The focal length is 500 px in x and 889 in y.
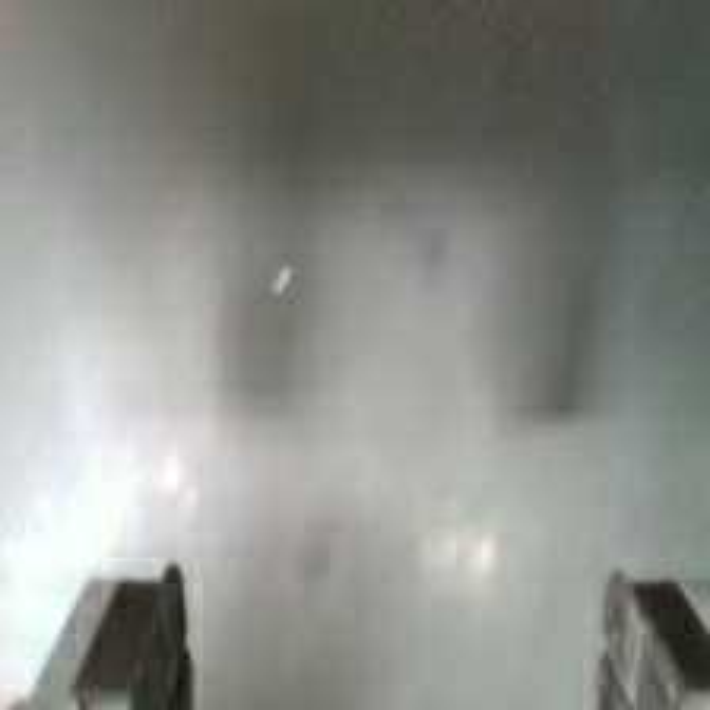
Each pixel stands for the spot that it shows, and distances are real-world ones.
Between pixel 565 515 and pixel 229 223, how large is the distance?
7.7 centimetres

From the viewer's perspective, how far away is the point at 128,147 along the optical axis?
3.57 inches

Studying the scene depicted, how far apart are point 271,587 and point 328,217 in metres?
0.050

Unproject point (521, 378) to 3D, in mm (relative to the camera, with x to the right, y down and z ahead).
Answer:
(32, 3, 101)

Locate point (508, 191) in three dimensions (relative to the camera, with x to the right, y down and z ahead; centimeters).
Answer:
(2.7, -1.6, 9.2)

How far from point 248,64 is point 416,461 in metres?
0.055

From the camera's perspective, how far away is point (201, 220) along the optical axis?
0.093m

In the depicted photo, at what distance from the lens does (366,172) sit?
9.1 centimetres

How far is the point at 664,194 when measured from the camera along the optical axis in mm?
93

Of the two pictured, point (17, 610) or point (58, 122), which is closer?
point (58, 122)

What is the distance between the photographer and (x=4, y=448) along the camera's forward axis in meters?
0.104

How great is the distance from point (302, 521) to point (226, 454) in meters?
0.018

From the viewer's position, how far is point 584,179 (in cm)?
9.2

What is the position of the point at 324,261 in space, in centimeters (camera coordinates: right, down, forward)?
(-0.7, -0.9, 9.5)

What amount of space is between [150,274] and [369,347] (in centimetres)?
4.3

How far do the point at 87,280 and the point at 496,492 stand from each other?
86mm

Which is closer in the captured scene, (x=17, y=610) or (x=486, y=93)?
(x=486, y=93)

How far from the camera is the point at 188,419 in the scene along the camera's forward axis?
10.3 centimetres

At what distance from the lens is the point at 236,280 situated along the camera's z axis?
3.77 inches

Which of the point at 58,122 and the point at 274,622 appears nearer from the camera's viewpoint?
the point at 58,122

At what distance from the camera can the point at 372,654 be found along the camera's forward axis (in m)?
0.115
